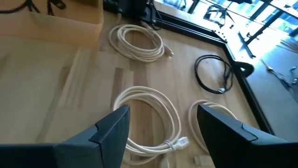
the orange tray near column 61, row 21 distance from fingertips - 0.30 metres
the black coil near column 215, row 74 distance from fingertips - 0.42 metres
